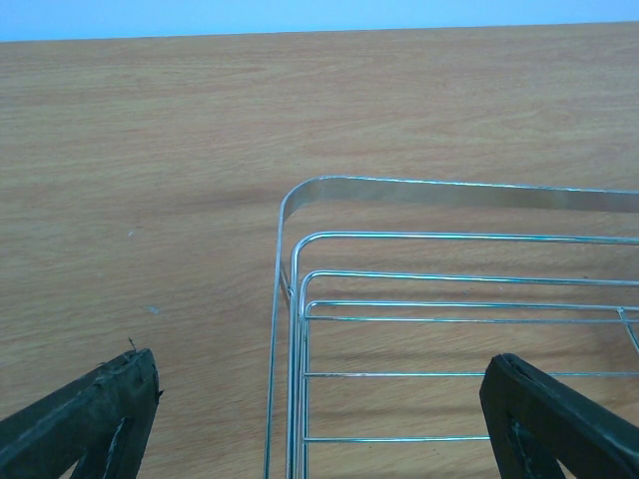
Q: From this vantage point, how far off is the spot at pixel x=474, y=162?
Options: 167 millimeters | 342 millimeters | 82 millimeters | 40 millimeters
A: 342 millimeters
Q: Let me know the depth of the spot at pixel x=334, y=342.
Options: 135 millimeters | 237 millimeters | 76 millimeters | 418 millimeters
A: 237 millimeters
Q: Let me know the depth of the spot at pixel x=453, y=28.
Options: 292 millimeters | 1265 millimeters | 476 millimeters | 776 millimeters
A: 476 millimeters
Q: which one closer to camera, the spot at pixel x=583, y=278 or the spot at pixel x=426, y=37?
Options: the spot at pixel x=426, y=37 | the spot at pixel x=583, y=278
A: the spot at pixel x=583, y=278
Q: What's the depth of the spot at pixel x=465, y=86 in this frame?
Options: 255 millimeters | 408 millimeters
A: 408 millimeters
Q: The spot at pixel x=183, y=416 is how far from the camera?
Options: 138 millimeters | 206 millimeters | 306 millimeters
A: 206 millimeters
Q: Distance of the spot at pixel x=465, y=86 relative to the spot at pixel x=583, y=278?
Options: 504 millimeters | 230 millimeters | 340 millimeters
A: 230 millimeters
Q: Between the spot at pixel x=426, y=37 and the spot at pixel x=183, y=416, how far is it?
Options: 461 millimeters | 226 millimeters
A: 461 millimeters
